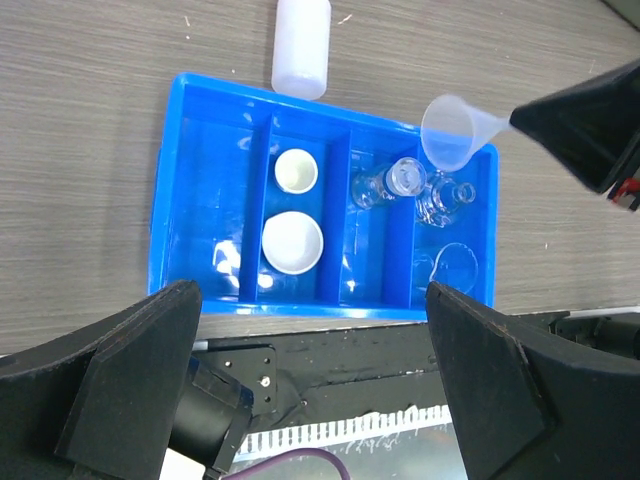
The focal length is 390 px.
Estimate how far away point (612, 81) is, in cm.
20.1
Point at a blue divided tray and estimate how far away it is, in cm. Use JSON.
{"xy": [227, 130], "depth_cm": 41.5}
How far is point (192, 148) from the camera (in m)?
0.402
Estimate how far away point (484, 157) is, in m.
0.441
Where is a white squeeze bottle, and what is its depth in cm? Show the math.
Pixel: (303, 20)
Edge pixels: (274, 47), (328, 50)
Size in pixels = sqrt((328 - 274)^2 + (50 - 47)^2) = 54 px
True size ≈ 5.7 cm
Distance = focal length * true size / size in pixels = 390 * 5.7 / 54 = 41.2 cm
